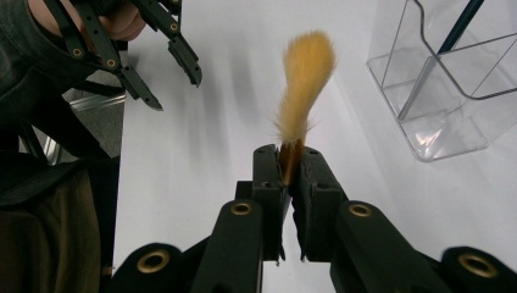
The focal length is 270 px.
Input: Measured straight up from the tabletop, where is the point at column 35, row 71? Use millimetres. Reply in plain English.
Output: It's 54 mm up.
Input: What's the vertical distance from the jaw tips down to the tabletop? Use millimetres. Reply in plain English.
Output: The drop is 128 mm.
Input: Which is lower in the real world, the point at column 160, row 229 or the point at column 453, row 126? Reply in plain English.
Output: It's the point at column 160, row 229.
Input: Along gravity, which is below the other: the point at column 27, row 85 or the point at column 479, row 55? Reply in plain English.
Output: It's the point at column 27, row 85.
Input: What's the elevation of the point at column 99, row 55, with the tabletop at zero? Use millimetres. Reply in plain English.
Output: Its height is 114 mm.
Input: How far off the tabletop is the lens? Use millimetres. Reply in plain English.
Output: The camera is at 230 mm.
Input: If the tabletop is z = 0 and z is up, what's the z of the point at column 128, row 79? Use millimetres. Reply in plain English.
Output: It's 99 mm up.
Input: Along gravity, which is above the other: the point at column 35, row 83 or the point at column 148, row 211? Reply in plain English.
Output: It's the point at column 35, row 83.
